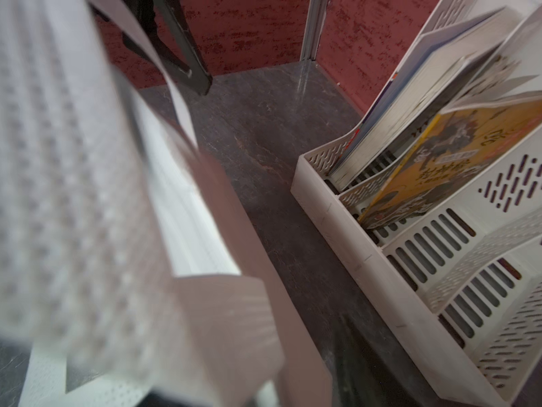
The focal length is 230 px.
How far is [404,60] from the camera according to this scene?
232mm

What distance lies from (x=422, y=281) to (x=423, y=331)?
108 mm

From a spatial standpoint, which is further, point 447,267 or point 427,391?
point 447,267

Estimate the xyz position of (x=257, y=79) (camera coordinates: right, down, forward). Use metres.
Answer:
(-0.035, -0.297, 0.580)

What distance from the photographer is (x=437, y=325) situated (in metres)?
0.235

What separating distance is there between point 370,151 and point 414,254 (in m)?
0.178

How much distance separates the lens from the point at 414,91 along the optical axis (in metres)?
0.241

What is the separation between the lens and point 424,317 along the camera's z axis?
24.6cm

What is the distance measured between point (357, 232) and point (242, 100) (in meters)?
0.398

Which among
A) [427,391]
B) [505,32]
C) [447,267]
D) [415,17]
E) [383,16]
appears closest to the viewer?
[505,32]

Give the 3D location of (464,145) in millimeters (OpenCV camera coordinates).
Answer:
(202, -56, 234)

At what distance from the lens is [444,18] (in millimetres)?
280

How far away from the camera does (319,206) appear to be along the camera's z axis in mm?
344

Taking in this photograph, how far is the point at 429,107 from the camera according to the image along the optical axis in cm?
24.4

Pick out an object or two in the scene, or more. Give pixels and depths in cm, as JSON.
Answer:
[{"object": "yellow cover", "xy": [446, 158], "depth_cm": 24.4}]

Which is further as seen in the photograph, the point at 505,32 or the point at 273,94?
the point at 273,94

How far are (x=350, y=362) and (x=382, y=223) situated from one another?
12.86 inches

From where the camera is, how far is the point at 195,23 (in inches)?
20.54
